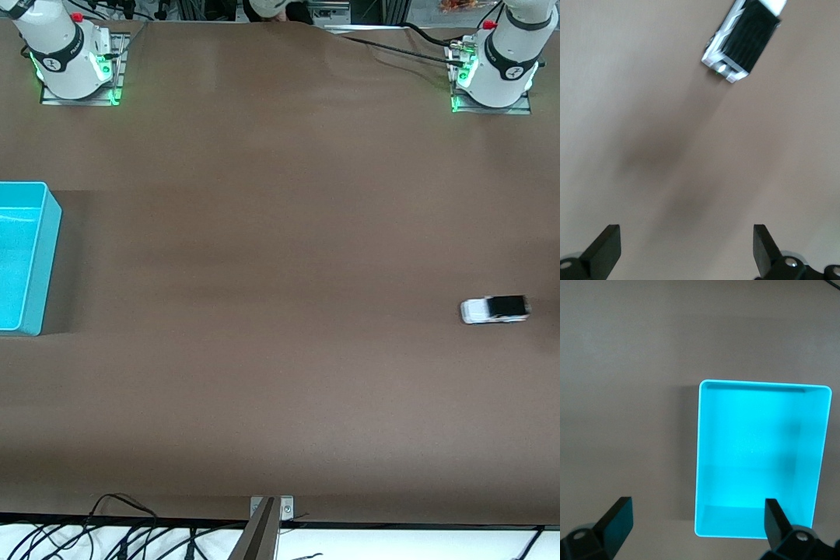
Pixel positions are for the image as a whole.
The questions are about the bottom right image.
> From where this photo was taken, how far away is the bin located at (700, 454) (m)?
Approx. 0.438 m.
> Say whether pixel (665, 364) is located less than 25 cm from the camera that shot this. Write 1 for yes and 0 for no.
0
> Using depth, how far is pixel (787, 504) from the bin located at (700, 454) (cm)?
Approx. 26.3 cm.
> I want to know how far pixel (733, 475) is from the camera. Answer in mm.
Approx. 524 mm.
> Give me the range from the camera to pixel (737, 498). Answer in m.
Approx. 0.533 m.
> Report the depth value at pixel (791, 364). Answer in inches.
Approx. 18.6 in.
